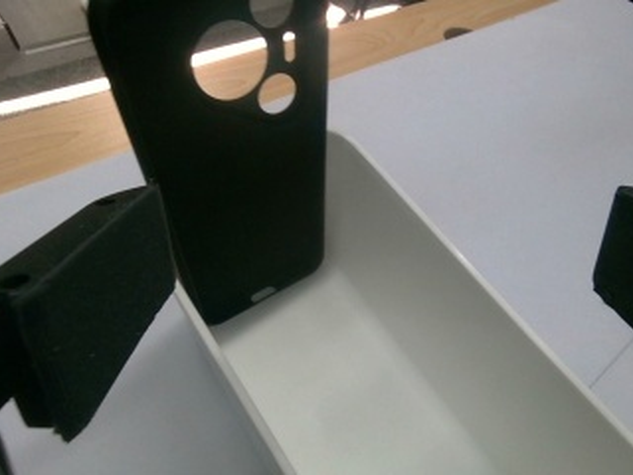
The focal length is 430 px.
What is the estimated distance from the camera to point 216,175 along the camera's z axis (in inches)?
6.91

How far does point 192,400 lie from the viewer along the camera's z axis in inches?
8.50

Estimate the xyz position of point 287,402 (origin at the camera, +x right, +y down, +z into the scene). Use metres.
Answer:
(-0.014, 0.082, 0.215)

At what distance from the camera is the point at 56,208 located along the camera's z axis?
0.279 meters

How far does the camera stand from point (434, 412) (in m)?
0.213

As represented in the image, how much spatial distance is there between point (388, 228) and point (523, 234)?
0.488ft

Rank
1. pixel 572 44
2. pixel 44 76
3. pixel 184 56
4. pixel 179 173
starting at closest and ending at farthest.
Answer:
pixel 184 56, pixel 179 173, pixel 572 44, pixel 44 76

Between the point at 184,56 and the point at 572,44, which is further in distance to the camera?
the point at 572,44

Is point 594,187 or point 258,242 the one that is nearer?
point 258,242

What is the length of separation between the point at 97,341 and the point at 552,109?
0.421 meters

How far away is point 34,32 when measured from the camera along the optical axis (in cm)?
149.4

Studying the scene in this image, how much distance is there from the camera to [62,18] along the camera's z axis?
1555mm

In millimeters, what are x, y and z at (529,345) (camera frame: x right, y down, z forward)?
(75, 38, 145)

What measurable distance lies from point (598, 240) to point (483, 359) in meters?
0.185

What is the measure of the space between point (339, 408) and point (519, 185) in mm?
219

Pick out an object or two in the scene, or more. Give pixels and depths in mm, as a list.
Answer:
- tray (452, 297): 173 mm
- phone case (224, 179): 179 mm

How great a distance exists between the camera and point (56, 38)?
1.486 meters

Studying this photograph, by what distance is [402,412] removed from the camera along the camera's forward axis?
213 mm
